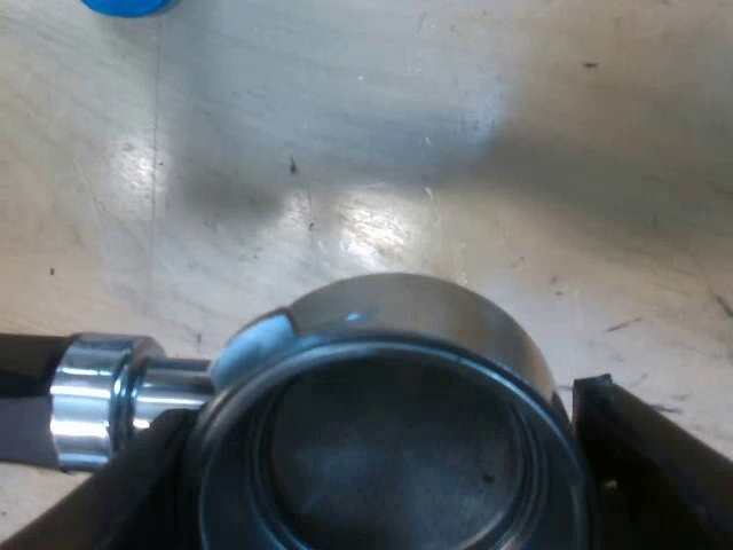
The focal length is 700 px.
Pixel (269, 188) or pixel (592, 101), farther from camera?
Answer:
Pixel (269, 188)
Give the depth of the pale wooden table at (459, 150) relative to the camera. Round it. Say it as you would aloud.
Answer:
Twenty-three centimetres
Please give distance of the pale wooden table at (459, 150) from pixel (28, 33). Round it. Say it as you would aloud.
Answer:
Sixteen centimetres
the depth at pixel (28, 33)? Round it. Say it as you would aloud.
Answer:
Twenty-six centimetres
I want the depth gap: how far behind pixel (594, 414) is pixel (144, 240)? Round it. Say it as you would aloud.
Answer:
Seventeen centimetres
